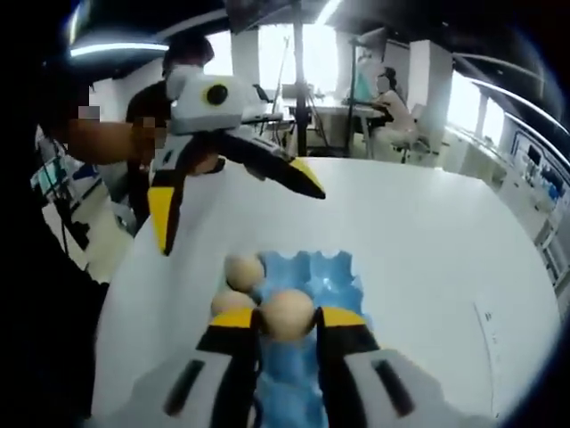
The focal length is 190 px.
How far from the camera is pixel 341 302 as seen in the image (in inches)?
6.61

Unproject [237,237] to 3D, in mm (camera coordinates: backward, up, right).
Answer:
(-268, -27, -74)

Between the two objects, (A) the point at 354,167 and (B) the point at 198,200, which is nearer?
(B) the point at 198,200

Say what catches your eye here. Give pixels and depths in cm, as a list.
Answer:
- pale brown egg [288, 314]: 9.5 cm
- blue egg tray [322, 273]: 19.5 cm

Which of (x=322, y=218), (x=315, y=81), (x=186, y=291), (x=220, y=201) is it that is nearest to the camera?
(x=186, y=291)

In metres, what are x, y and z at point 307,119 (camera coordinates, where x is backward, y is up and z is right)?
(-0.609, 0.360, 0.073)

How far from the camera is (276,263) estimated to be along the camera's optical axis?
0.20 metres

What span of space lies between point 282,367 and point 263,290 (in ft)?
0.25

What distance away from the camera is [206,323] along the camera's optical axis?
16.7 cm

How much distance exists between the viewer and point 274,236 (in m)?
0.27

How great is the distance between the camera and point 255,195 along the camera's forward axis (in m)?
0.35

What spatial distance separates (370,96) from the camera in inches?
49.09

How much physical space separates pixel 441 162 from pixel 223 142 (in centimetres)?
367.2

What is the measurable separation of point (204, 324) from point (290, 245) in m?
0.15

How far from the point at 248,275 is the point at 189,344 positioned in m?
0.11

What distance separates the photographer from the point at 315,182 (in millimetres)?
175

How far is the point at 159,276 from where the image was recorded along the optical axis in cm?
20.9

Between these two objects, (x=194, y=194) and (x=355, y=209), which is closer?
(x=355, y=209)
